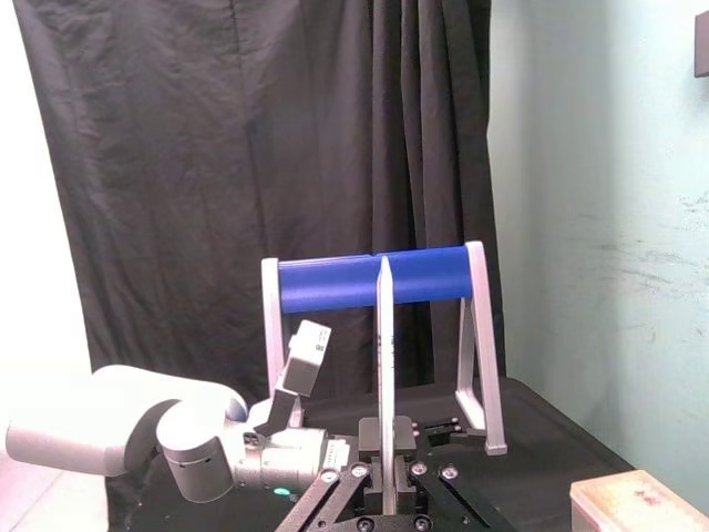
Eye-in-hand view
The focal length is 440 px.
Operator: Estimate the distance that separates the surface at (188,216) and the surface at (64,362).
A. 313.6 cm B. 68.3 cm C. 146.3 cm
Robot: B. 68.3 cm
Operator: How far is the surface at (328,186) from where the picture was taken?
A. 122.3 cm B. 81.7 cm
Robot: A. 122.3 cm
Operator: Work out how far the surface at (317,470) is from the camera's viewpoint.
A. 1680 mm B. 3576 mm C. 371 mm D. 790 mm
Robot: C. 371 mm
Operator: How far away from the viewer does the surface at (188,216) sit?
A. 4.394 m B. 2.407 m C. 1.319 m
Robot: C. 1.319 m
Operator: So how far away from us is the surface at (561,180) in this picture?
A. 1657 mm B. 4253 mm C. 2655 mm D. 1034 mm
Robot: D. 1034 mm
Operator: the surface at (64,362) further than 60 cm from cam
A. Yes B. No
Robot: A. Yes
